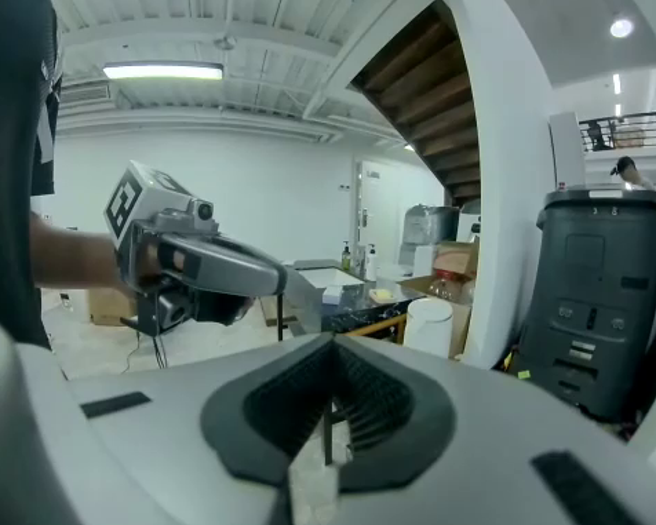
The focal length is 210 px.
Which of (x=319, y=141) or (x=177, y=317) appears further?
(x=319, y=141)

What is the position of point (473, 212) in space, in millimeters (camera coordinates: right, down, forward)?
(1168, -375, 1422)

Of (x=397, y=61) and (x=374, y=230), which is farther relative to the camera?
(x=374, y=230)

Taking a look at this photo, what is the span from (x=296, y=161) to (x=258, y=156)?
1.973 ft

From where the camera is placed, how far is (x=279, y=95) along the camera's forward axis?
223.7 centimetres

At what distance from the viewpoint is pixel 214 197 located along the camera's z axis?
8.790ft

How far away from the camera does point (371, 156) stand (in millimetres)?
3447

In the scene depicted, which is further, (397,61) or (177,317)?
(397,61)

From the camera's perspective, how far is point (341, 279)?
123.3 cm

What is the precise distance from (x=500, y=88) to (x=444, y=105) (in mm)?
1176

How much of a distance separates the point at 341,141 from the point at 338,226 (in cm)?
149.4

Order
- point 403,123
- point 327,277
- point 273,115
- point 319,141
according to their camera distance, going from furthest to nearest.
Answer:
point 319,141, point 273,115, point 403,123, point 327,277

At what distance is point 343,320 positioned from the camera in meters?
0.717

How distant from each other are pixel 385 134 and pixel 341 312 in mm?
3132

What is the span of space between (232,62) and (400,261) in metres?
2.874

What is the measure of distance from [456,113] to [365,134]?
177.7cm

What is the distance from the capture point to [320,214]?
3.298 m

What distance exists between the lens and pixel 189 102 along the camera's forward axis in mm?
2109

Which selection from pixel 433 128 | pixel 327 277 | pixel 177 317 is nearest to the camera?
pixel 177 317

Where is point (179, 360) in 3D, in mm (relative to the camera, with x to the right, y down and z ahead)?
(-1272, 871, 1547)

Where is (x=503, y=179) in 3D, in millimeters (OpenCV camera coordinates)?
(745, -332, 670)

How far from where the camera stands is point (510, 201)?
717mm

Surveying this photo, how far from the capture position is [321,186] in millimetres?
3232
